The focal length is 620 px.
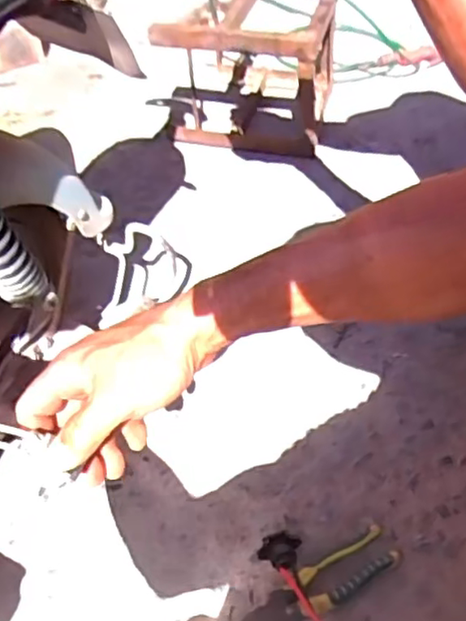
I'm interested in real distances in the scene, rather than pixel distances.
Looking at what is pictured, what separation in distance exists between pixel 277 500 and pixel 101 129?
3.101 ft

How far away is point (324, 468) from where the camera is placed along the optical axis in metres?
0.719

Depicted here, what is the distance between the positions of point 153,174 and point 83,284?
0.297 m

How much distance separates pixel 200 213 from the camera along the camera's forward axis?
3.644 ft

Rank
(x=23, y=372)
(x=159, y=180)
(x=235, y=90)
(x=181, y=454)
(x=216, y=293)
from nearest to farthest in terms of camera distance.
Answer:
(x=216, y=293), (x=23, y=372), (x=181, y=454), (x=159, y=180), (x=235, y=90)

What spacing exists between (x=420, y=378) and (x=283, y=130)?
665 millimetres

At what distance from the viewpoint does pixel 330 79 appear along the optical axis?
1.374 m

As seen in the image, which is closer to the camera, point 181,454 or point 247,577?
point 247,577

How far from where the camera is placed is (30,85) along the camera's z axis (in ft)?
4.502

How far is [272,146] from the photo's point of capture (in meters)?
1.218

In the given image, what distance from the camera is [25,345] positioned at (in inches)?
24.58

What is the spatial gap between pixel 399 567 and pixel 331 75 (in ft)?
3.590

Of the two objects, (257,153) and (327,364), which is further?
(257,153)

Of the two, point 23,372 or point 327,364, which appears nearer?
point 23,372

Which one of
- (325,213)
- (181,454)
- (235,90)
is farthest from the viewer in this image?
(235,90)

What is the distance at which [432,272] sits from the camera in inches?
14.22

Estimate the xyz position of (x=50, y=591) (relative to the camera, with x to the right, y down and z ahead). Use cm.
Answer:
(-18.5, 29.1, 65.6)

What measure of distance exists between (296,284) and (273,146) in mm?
885

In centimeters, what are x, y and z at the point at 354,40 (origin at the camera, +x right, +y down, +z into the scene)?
(28.8, -62.6, 146.7)

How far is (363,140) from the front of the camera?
4.023 feet

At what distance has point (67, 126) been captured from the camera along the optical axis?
137.7cm

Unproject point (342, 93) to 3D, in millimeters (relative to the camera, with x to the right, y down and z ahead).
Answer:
(240, -467, 1358)

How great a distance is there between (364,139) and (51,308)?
0.816 metres
